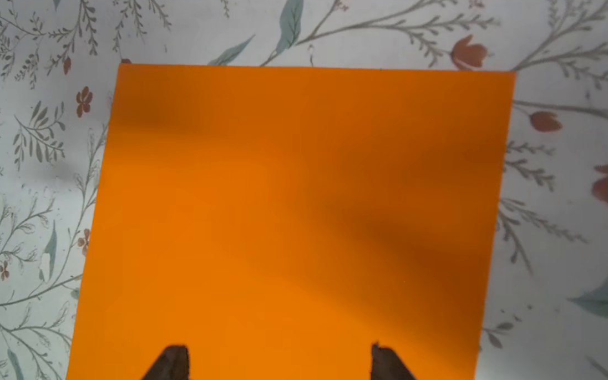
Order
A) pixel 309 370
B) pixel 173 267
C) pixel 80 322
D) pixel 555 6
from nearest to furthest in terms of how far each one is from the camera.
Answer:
1. pixel 555 6
2. pixel 309 370
3. pixel 173 267
4. pixel 80 322

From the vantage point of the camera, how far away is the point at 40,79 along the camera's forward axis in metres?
0.236

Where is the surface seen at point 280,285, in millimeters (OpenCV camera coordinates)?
(-10, 36, 156)

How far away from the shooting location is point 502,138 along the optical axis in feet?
0.409

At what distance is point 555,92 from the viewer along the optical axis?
0.119 metres

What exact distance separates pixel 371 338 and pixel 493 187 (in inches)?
2.54

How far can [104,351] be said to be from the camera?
19.9 cm

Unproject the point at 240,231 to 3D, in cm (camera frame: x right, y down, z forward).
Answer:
(-2.9, 1.6, 16.5)

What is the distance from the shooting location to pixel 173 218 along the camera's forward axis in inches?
7.16

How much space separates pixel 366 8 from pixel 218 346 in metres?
0.148

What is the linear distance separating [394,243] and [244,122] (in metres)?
0.080

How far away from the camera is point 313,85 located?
0.153m

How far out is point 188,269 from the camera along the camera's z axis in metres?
0.177

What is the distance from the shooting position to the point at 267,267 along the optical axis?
0.159 m

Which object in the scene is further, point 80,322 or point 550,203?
point 80,322

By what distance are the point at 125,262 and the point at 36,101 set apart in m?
0.133

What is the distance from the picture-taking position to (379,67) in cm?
14.2

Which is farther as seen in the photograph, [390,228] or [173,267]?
[173,267]

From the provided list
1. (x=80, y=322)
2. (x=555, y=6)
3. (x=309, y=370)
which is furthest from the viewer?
(x=80, y=322)

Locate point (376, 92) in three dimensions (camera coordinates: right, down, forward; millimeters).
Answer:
(27, -35, 142)

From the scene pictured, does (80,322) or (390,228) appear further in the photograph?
(80,322)

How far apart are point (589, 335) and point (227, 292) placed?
126mm

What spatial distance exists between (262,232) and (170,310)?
2.47 inches
